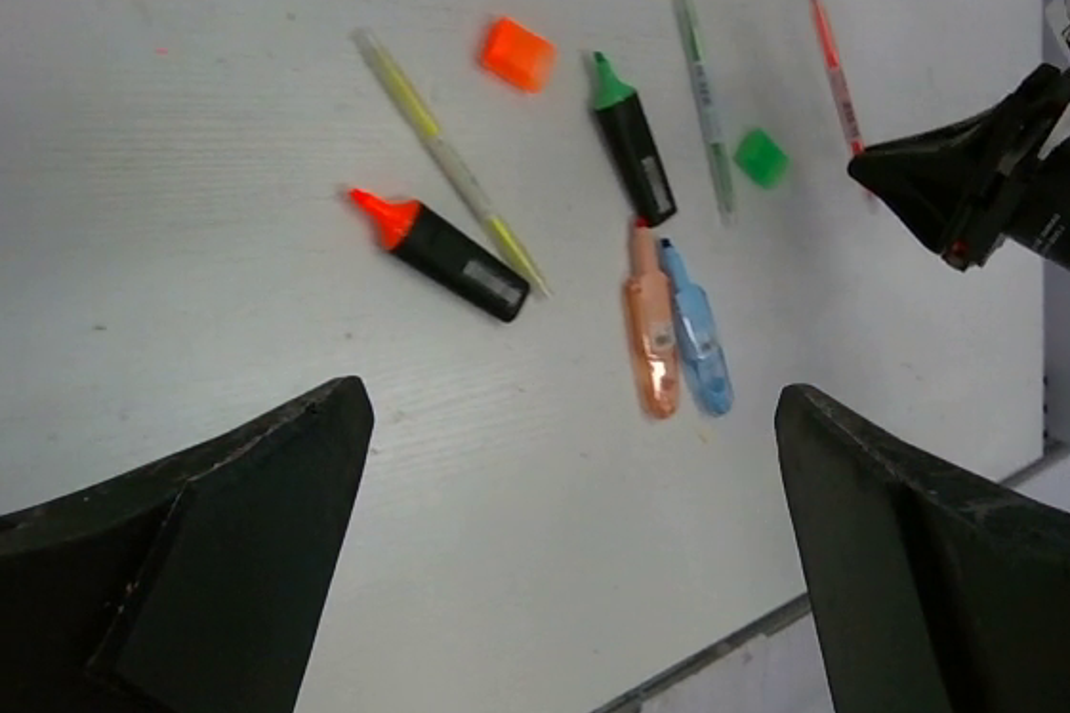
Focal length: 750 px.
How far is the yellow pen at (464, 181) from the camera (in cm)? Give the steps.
True span ≈ 15.1 cm
Endpoints: (359, 31), (544, 294)
Apparent span = √((544 − 359)² + (294 − 31)²) = 322 px
Distance from the camera = focal length × true span ÷ apparent span = 750 × 15.1 ÷ 322 = 35.2 cm
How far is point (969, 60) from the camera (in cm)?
61.2
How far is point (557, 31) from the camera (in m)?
0.386
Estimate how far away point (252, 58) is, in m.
0.304
